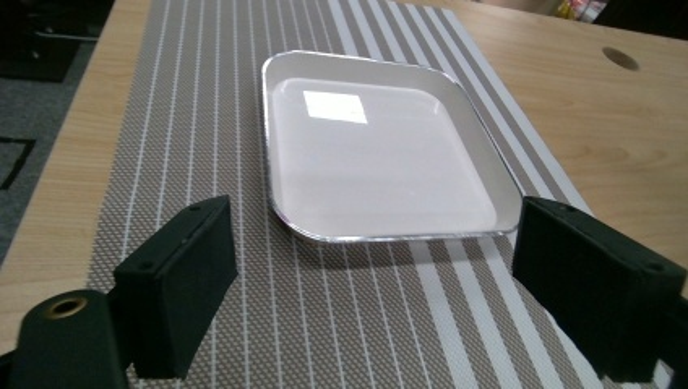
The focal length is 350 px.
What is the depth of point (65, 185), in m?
0.168
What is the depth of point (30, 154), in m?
0.866
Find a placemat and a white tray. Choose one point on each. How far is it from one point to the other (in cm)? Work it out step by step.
Placemat: at (385, 315), depth ≈ 16.7 cm
White tray: at (388, 172), depth ≈ 22.2 cm
Gap in the image plane ≈ 7.2 cm
Depth gap = 22.2 − 16.7 = 5.5 cm
Total distance = √(gap in the image plane² + depth gap²) = √(7.2² + 5.5²) = 9.1 cm
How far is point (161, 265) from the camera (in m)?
0.065
